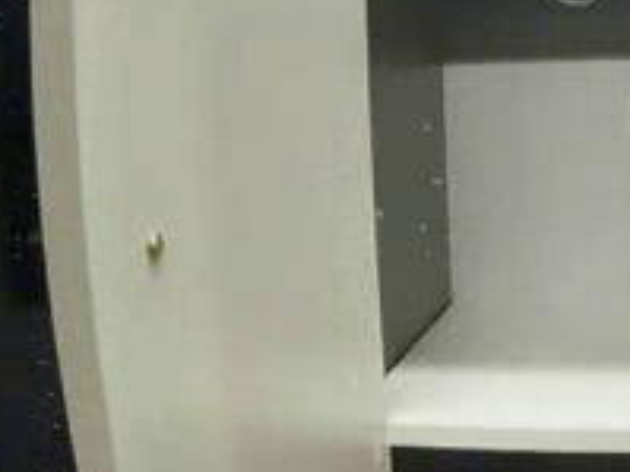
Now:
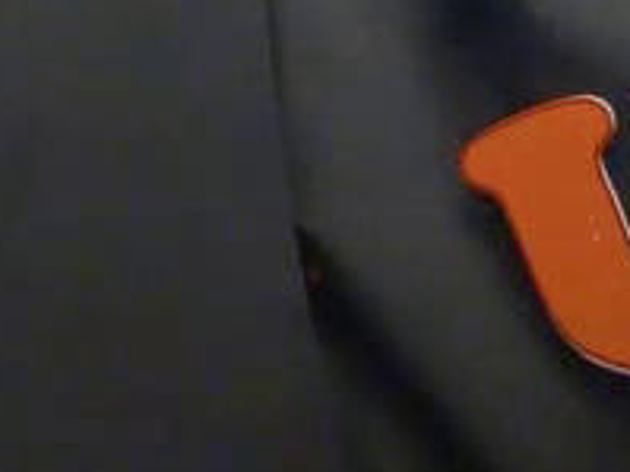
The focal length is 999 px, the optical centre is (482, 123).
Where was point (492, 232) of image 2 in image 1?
hidden
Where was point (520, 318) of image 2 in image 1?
hidden
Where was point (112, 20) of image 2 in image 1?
out of view
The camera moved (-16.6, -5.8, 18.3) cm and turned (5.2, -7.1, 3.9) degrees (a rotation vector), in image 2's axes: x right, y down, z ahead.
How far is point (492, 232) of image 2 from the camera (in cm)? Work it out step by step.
Match in image 1: hidden, so can't triangulate
Depth ≈ 98.3 cm
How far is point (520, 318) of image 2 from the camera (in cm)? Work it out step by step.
Match in image 1: hidden, so can't triangulate
Depth ≈ 97.2 cm
